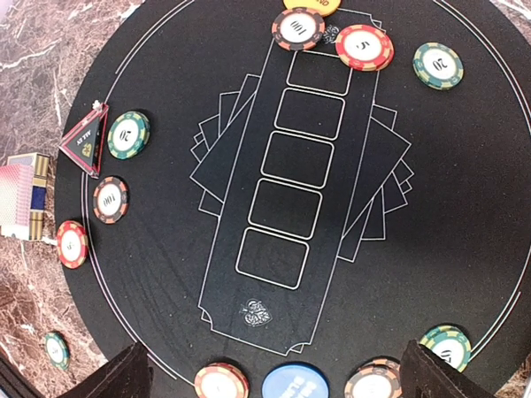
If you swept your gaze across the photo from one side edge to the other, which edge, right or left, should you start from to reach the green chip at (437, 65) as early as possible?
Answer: right
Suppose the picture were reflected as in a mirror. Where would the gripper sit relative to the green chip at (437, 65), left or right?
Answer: right
